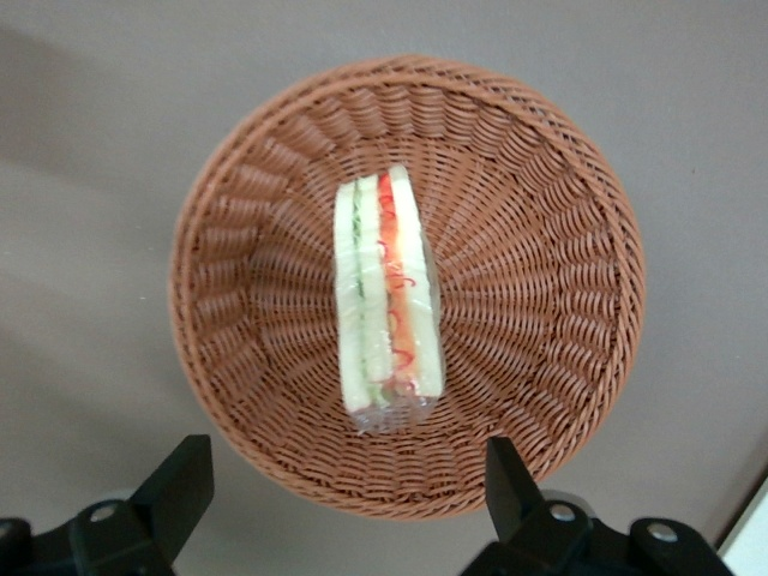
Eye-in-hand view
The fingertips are 185 mm off the table.
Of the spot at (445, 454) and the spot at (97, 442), the spot at (445, 454) is higher.
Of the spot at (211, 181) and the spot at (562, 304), the spot at (211, 181) is higher.
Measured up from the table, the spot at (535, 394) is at 21 mm.
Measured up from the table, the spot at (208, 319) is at 38 mm.
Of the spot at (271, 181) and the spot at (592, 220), the spot at (271, 181) is lower.
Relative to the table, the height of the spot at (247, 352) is 18 mm.
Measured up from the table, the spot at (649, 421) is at 0 mm.
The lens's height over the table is 334 mm.
